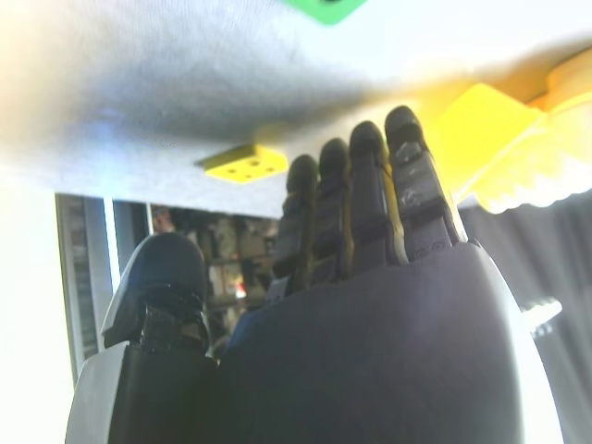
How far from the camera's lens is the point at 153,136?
0.519ft

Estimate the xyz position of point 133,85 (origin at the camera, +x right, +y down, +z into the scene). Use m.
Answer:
(-0.071, -0.059, 0.117)

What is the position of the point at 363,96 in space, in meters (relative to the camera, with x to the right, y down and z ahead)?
(0.024, -0.071, 0.156)

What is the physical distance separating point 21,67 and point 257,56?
7.8 centimetres

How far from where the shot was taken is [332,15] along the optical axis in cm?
8.9

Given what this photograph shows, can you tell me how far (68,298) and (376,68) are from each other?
0.371m

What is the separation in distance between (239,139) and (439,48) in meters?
0.113

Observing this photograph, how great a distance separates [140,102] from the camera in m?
0.128

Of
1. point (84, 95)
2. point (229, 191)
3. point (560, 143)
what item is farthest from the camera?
point (229, 191)

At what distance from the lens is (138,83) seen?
0.117m

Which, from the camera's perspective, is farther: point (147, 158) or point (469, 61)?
point (147, 158)

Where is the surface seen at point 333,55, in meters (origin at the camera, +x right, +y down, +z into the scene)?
(0.007, -0.072, 0.121)

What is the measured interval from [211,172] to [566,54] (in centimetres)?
20.7

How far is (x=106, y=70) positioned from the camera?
0.349 ft

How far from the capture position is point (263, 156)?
201 millimetres

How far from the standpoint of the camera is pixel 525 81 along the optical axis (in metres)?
0.167

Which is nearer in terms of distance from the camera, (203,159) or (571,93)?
(571,93)

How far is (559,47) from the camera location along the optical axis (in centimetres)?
13.9

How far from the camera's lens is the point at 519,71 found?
0.509 feet

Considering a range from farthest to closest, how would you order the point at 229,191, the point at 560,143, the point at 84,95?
the point at 229,191 > the point at 560,143 > the point at 84,95

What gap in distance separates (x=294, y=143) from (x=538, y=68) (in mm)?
140

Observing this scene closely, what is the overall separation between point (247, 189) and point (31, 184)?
149mm

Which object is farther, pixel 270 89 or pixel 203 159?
pixel 203 159
